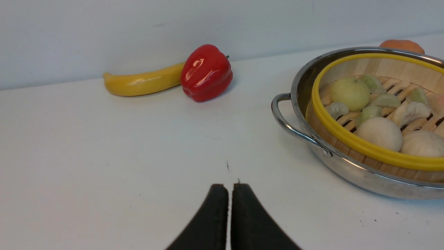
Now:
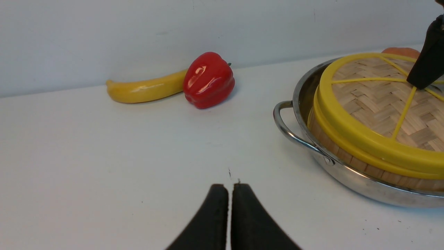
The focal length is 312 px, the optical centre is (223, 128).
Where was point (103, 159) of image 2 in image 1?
[100, 153]
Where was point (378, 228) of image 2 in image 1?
[375, 220]
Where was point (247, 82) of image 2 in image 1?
[245, 74]
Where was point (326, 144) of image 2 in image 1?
[324, 136]
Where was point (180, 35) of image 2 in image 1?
[177, 27]
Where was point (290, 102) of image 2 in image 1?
[288, 95]
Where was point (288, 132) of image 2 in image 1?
[286, 125]
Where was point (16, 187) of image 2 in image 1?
[14, 181]
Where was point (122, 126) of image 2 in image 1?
[120, 119]
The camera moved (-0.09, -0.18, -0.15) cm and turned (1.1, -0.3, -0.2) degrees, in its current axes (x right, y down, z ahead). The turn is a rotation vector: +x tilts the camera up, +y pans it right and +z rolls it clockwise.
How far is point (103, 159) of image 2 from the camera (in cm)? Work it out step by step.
Same point in image 1: (100, 153)
Lens distortion: small
Without the rotation = (100, 153) rotated by (-1.1, 0.3, 0.2) degrees = (102, 159)
Shift in x = 102 - 103 = -1 px, too small to triangulate
Depth by eye ≈ 44.5 cm
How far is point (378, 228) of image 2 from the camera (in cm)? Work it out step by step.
Same point in image 1: (375, 220)
Lens distortion: small
Without the rotation = (375, 220) rotated by (-1.1, 0.3, 0.2) degrees = (378, 227)
Shift in y = 227 - 228 = -1 px, too small to triangulate
Depth by eye ≈ 35.9 cm
